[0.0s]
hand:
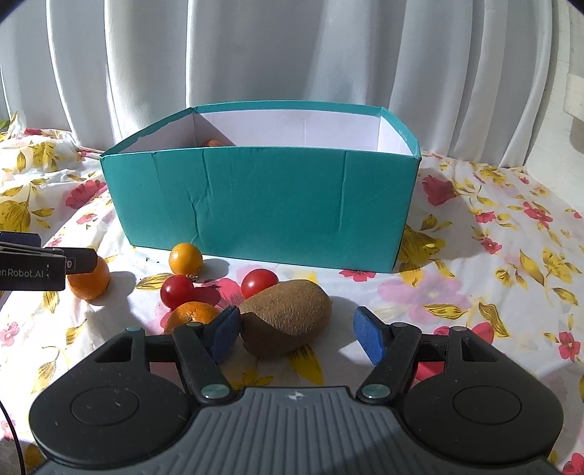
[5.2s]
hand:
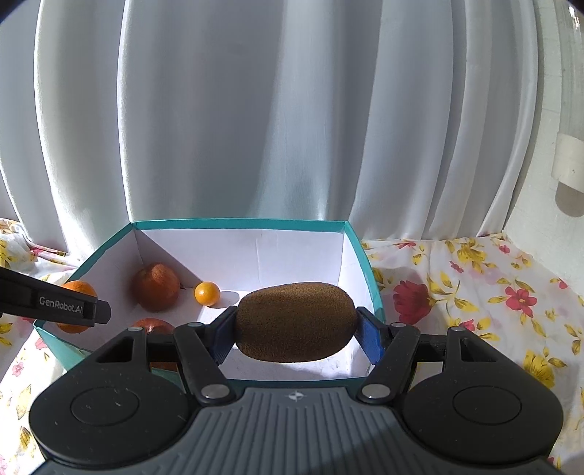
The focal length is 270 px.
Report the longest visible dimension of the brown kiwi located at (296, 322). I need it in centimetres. Tip to tip, the brown kiwi located at (296, 322) measures about 5.6 cm.
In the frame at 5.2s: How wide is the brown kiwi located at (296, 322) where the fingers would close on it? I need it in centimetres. The brown kiwi located at (296, 322) is approximately 3.8 cm in width.
